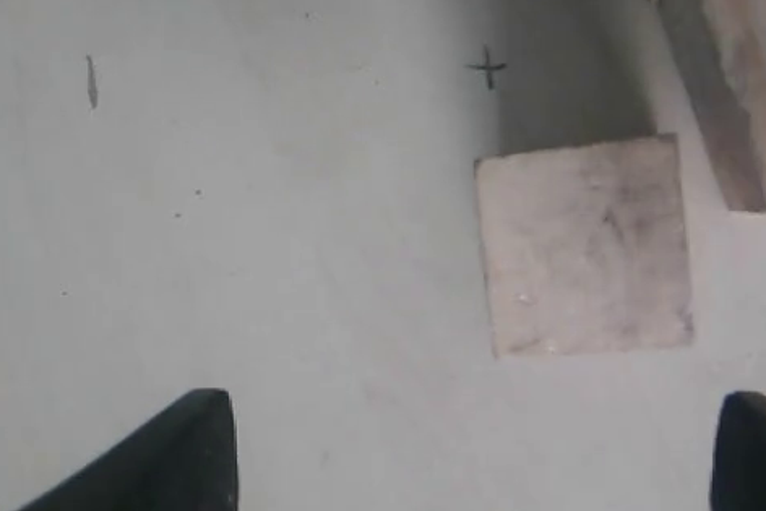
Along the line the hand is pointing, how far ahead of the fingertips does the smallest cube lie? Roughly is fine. 4 cm
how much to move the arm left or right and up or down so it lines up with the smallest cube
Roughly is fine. 2 cm right / 2 cm up
